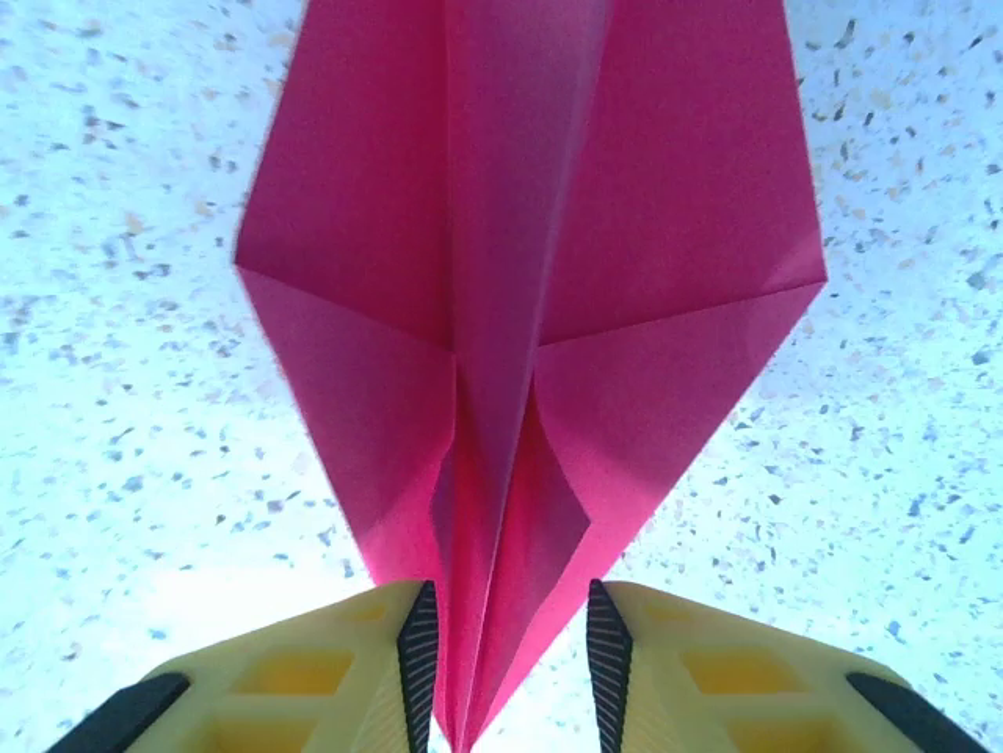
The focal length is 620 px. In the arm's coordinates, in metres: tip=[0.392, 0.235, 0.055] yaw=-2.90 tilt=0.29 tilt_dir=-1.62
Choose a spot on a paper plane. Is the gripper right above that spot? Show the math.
Paper plane: at (517, 314)
Where the gripper would land: (507, 578)
Offset right in the picture ≈ 0.001 m
Offset up in the picture ≈ 0.045 m
Picture right, in the arm's axes = (cos(yaw), sin(yaw)) = (cos(-2.90), sin(-2.90)) = (-0.971, -0.239)
Picture up, in the arm's axes = (-sin(yaw), cos(yaw)) = (0.239, -0.971)
Move = offset right · picture right + offset up · picture up = 0.001 · (-0.971, -0.239) + 0.045 · (0.239, -0.971) = (0.010, -0.044) m
New position = tip + move = (0.392, 0.235) + (0.010, -0.044) = (0.402, 0.191) m
Length of the move = √(0.010² + (-0.044)²) = 0.045 m
Lined up (within 0.02 m)? 0.045 ≥ 0.02, so no
